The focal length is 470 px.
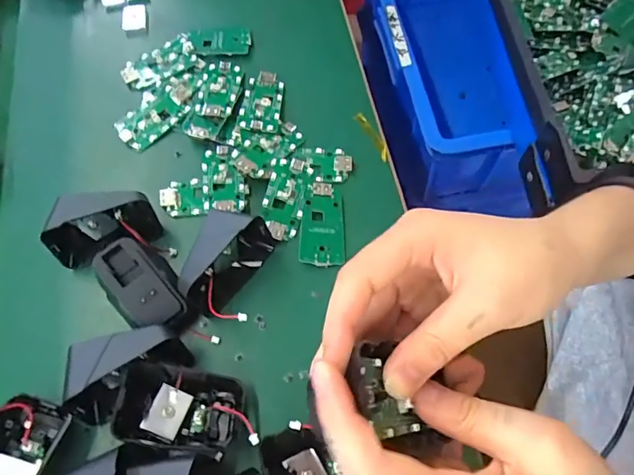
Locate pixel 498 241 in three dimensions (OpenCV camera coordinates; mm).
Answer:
(80, 2, 208)

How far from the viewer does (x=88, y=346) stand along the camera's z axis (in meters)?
0.278

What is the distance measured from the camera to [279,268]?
0.331 m

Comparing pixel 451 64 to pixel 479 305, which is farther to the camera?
pixel 451 64

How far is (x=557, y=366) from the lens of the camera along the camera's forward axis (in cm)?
35.2

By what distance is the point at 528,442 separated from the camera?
0.182 m

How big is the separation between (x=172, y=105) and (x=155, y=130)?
0.082ft

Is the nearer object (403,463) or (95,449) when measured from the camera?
(403,463)

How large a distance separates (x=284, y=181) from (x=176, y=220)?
8.4 centimetres

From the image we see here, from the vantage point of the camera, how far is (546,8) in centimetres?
51.5

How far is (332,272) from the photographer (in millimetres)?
328

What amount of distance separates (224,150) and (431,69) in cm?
46.6

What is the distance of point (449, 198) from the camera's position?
62.3 centimetres

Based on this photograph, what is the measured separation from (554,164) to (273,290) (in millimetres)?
272

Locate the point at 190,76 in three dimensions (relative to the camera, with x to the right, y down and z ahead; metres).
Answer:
(-0.108, -0.138, 0.402)

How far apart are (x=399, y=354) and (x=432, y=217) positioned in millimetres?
66

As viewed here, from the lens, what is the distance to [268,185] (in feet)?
1.144

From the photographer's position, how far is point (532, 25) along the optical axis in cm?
51.6

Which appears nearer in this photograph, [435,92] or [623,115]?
[623,115]

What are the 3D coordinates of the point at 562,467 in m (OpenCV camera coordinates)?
(0.091, 0.086, 0.176)

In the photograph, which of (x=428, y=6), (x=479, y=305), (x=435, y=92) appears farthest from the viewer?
(x=428, y=6)

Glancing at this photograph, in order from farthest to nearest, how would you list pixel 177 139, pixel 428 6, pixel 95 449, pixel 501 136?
pixel 428 6 > pixel 501 136 > pixel 177 139 > pixel 95 449

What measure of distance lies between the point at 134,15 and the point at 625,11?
507 millimetres
